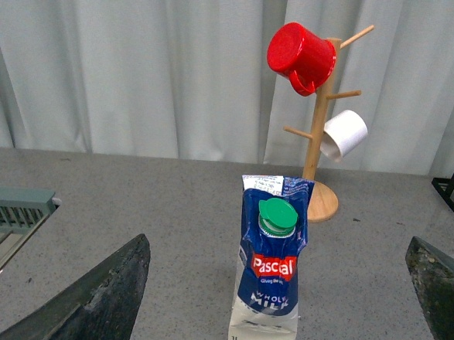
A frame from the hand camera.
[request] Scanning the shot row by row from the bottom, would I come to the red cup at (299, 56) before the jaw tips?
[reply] No.
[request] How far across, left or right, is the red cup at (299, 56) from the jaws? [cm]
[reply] 5.6 cm right.
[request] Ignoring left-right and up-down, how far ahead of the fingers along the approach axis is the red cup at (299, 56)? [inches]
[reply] Approx. 13.5 in.
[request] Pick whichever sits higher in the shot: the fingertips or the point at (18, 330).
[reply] The fingertips.
